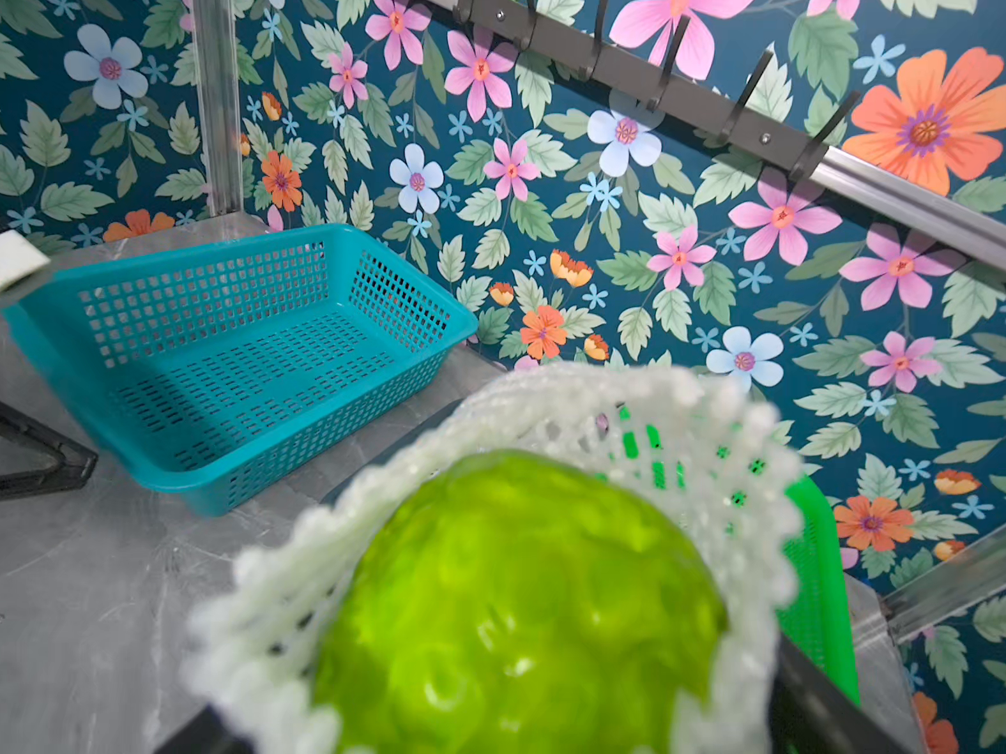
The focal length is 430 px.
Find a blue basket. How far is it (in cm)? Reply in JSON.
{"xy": [223, 356], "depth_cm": 51.2}
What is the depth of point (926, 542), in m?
0.54
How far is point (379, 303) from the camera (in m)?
0.62
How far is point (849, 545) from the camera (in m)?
0.58
